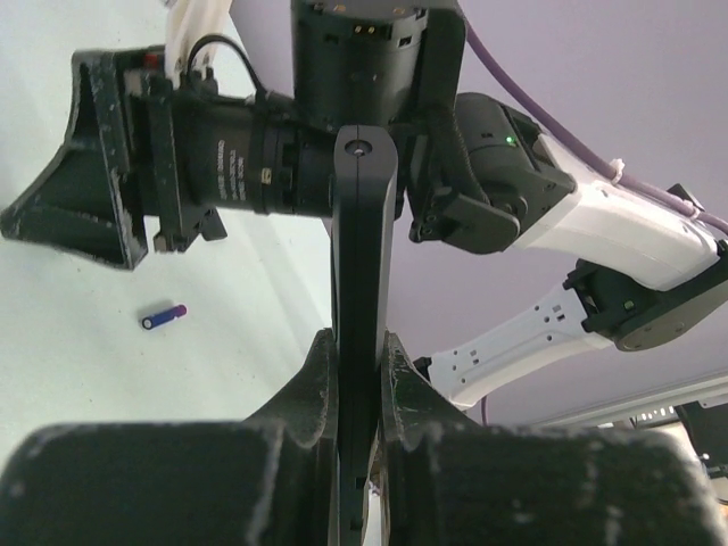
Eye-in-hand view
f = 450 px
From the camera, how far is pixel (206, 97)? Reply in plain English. About 22.4 cm from the camera.
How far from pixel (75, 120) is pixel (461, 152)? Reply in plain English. Straight line: 17.7 cm.
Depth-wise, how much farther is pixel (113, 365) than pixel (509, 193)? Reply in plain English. Pixel (113, 365) sits 7.5 cm further back.
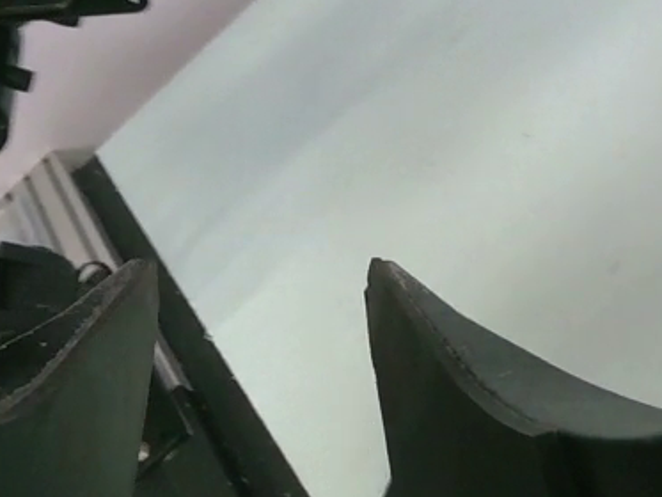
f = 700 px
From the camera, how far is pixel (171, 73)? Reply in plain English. About 77.6 cm from the camera.
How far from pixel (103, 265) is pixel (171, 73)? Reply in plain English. Straight line: 28.0 cm.
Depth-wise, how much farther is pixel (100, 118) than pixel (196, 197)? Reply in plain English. Pixel (100, 118) sits 13.6 cm further back.
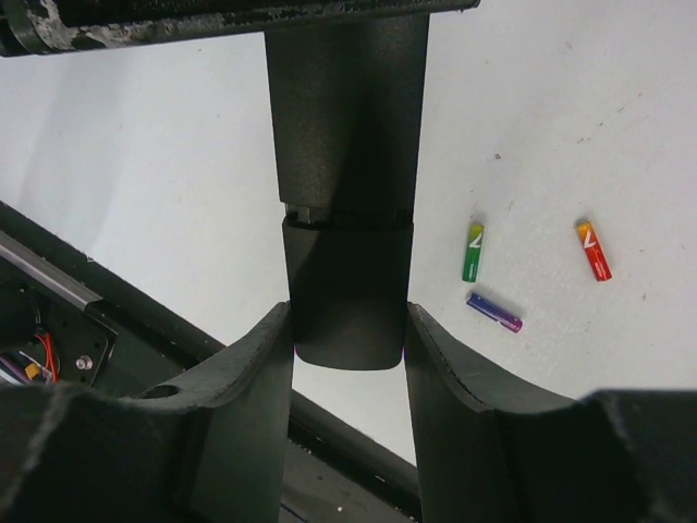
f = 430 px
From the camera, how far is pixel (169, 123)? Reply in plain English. About 36.6 cm from the camera.
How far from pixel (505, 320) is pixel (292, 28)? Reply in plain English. Straight line: 27.0 cm.
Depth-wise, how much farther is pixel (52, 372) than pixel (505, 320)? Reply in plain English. Pixel (52, 372) sits 9.0 cm further back.
